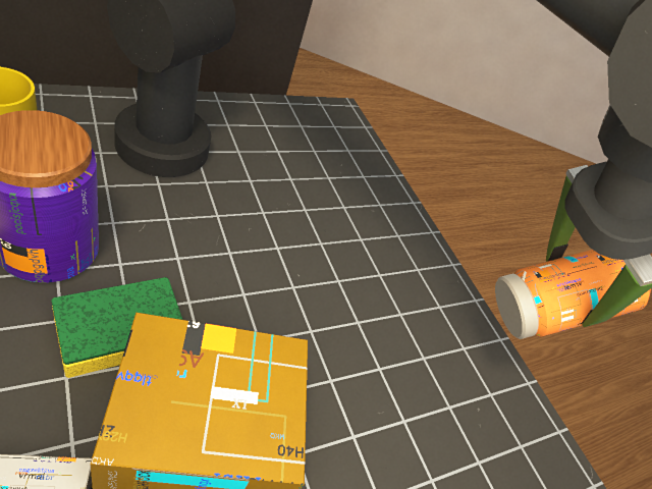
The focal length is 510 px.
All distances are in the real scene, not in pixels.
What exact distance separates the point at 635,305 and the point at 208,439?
0.37 metres

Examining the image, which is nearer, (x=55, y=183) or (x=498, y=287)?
(x=55, y=183)

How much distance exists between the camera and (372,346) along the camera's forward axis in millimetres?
543

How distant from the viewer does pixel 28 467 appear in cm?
35.1

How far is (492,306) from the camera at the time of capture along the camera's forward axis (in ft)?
6.07

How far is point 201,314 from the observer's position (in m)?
0.51

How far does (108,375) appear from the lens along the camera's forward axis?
1.442ft

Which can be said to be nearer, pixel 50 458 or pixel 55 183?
pixel 50 458

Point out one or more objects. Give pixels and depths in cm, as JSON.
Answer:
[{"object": "jar", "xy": [47, 197], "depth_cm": 39.9}, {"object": "box", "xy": [204, 410], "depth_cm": 34.5}, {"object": "sponge", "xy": [106, 322], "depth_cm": 43.9}]

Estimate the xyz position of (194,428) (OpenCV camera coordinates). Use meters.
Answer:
(-0.087, 0.121, 0.335)

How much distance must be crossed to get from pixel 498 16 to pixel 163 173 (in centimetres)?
231.4

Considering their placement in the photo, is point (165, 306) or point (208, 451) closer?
point (208, 451)

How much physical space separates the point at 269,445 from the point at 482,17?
2557 millimetres

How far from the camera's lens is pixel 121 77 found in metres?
0.98

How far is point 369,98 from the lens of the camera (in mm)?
2577

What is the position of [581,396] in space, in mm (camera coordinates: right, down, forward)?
(849, 507, 1692)

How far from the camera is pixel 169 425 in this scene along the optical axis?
33.1cm

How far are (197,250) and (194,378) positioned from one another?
22.4cm
